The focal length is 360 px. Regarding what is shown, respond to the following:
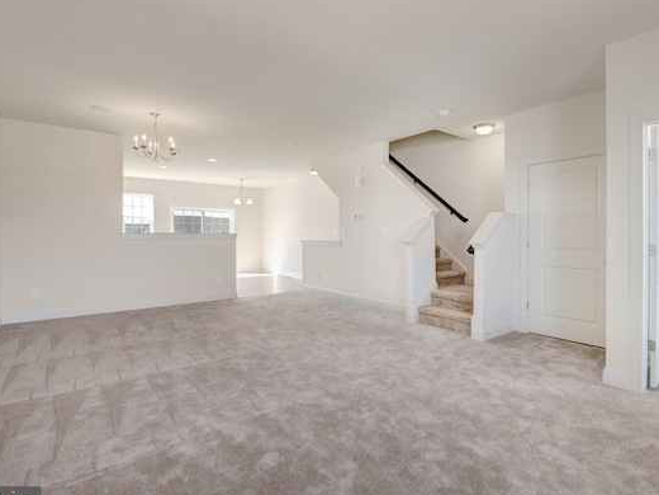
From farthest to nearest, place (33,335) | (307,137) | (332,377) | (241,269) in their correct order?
(241,269) > (307,137) > (33,335) > (332,377)

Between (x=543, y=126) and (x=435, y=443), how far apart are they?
363 centimetres

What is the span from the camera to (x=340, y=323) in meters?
4.80

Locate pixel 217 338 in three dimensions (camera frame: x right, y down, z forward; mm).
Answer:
(-1251, 1026, 4218)

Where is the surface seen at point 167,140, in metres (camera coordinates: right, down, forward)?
(-2.57, -1.72, 6.04)

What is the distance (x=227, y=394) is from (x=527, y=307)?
11.2 feet

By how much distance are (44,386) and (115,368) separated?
1.56ft

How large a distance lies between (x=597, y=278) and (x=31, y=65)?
571 centimetres

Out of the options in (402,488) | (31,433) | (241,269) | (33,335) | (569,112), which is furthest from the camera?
(241,269)

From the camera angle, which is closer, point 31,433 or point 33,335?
point 31,433

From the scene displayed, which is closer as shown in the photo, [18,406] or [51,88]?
[18,406]

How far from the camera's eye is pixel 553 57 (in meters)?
2.85

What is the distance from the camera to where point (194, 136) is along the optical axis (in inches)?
224

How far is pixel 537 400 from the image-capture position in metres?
2.43

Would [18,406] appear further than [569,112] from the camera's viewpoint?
No

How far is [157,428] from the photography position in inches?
89.6

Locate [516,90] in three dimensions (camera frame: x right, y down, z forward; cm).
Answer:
(191, -159, 351)

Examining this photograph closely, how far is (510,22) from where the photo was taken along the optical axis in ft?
7.86

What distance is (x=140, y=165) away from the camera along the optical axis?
813cm

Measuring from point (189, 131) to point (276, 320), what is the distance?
118 inches

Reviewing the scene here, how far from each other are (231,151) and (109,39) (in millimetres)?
3754

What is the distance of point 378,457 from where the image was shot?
1.88 meters

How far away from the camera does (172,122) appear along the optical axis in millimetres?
4989
